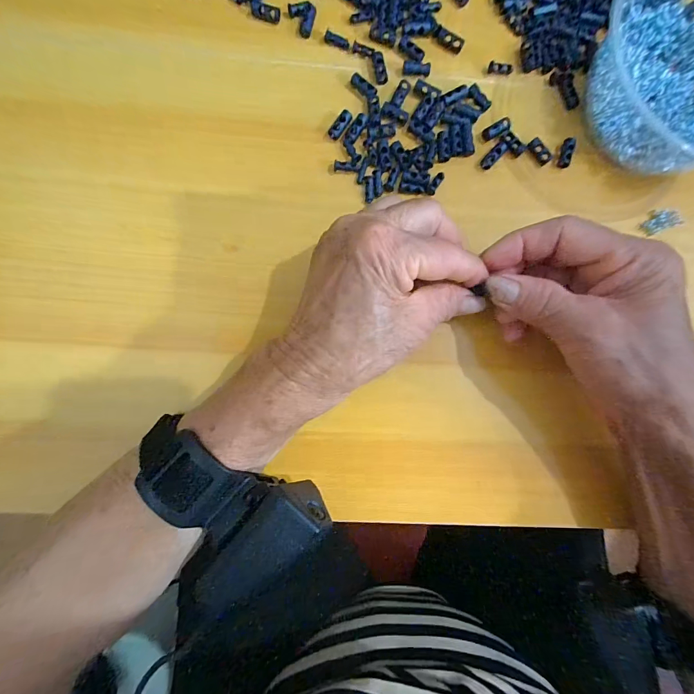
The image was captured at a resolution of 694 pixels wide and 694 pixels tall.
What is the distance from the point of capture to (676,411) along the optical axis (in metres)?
0.17

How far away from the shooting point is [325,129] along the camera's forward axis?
23.8 centimetres

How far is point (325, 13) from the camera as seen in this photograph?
24.3 centimetres

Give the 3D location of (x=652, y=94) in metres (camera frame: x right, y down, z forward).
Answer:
(0.196, -0.161, 0.230)

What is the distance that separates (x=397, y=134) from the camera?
9.37 inches

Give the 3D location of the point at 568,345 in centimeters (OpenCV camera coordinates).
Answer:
(11.3, -0.1, 18.4)

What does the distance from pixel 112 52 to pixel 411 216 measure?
230 millimetres

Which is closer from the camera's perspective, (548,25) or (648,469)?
(648,469)

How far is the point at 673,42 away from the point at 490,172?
5.60 inches

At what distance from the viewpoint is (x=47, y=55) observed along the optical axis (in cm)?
22.9

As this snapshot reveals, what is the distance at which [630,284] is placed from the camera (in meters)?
0.17

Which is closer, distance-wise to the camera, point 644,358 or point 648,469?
point 644,358

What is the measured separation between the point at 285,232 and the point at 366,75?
123 mm

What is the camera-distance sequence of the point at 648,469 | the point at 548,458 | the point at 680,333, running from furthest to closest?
1. the point at 548,458
2. the point at 648,469
3. the point at 680,333

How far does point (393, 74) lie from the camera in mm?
243

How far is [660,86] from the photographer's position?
23.2cm

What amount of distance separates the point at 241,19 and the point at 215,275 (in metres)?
0.18

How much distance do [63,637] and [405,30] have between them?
39.1cm

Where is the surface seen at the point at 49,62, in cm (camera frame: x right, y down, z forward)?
(-18.9, -18.1, 22.9)

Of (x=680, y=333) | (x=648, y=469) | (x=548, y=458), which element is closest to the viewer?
(x=680, y=333)

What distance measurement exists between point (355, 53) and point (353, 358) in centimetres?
21.6

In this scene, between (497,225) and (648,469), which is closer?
(648,469)

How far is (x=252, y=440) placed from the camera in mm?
173
